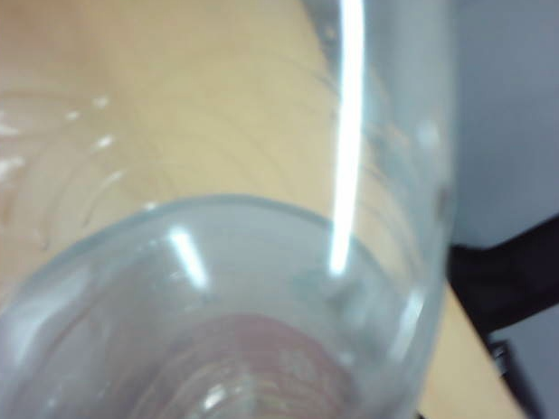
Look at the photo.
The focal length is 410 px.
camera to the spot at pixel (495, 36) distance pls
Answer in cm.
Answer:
It's 143.4 centimetres away.
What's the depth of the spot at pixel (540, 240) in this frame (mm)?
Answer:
I'd say 1266 millimetres.
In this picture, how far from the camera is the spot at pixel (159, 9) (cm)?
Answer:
I'd estimate 32.5 centimetres.
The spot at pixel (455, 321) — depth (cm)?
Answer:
Maybe 56.4 centimetres.
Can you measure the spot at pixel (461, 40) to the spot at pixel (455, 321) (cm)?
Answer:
I'd say 127.2 centimetres.
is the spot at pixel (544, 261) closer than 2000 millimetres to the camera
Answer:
yes
